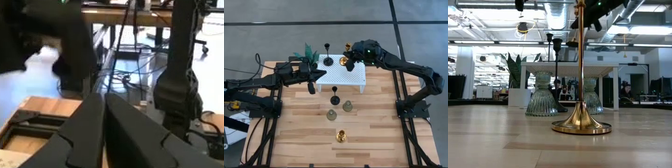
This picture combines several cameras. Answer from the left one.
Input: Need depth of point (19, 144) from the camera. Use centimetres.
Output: 72.5 centimetres
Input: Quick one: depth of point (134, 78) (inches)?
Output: 112.2 inches
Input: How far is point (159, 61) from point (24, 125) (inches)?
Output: 97.8 inches
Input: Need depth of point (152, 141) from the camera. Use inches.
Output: 2.9 inches
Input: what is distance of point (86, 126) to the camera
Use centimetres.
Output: 8.0 centimetres
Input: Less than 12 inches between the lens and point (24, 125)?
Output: nope
